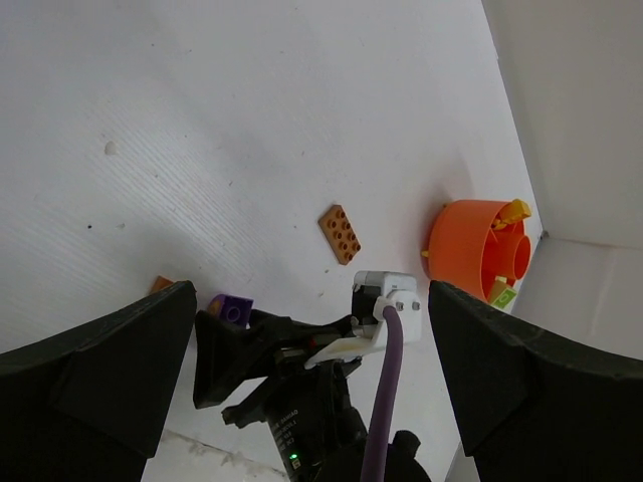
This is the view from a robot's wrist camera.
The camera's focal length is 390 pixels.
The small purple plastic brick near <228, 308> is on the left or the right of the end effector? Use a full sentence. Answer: The lateral correction needed for the small purple plastic brick near <228, 308> is to the left.
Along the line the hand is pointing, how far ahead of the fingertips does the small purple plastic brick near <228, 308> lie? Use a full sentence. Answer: Ignoring sideways offset, the small purple plastic brick near <228, 308> is ahead of the fingertips along the gripper's pointing direction by 0.087m.
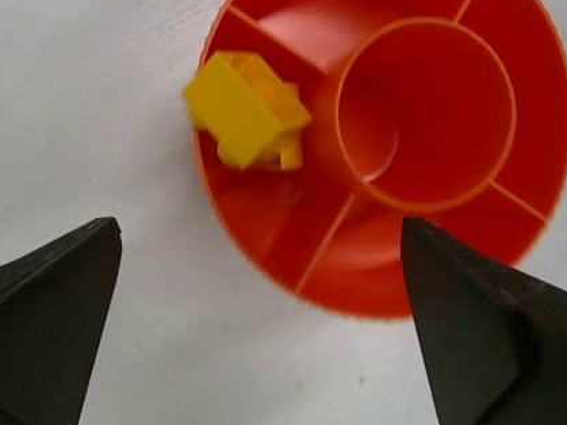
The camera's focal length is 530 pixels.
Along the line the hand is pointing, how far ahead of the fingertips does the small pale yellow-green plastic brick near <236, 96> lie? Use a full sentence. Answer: Ignoring sideways offset, the small pale yellow-green plastic brick near <236, 96> is ahead of the fingertips along the gripper's pointing direction by 0.037m.
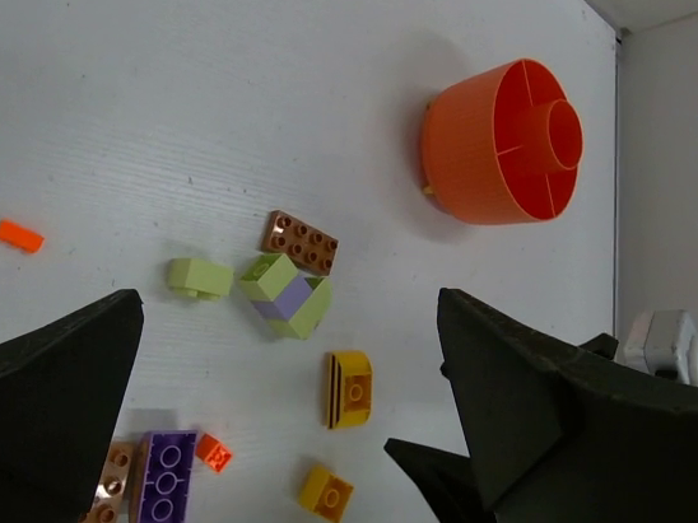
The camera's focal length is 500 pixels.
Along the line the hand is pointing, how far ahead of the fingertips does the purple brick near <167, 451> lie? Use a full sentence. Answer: Ignoring sideways offset, the purple brick near <167, 451> is ahead of the fingertips along the gripper's pointing direction by 0.015m.
